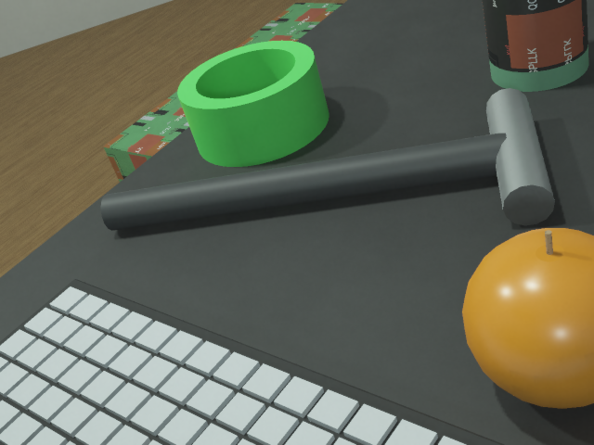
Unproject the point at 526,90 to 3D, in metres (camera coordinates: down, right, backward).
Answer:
(-0.092, 0.160, -0.531)

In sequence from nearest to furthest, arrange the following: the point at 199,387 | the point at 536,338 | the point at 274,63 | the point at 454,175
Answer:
the point at 536,338 → the point at 199,387 → the point at 454,175 → the point at 274,63

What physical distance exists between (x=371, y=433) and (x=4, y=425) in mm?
182

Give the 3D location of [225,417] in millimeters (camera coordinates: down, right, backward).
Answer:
(86, -31, -338)

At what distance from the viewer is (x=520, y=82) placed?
1.740ft

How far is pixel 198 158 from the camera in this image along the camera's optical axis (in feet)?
1.887

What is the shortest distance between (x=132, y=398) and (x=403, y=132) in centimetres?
26.9

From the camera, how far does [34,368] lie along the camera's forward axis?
1.312 ft

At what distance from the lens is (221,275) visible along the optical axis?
0.450 metres

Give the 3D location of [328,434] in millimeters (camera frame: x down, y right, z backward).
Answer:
(88, 13, -316)

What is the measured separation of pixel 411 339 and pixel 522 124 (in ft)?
0.528

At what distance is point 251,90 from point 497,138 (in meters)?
0.230

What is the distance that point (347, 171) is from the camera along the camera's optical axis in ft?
1.525

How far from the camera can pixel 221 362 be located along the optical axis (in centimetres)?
36.9

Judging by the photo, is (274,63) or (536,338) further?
(274,63)

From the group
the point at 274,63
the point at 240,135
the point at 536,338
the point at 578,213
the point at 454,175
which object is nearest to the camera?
the point at 536,338

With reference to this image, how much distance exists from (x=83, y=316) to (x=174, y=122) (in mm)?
1406

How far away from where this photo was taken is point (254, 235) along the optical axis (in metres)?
0.474

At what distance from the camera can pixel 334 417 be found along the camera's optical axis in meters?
0.322

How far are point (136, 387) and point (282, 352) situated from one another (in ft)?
0.241

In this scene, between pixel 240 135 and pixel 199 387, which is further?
pixel 240 135

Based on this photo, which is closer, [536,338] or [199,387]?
[536,338]

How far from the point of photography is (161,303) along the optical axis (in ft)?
1.454
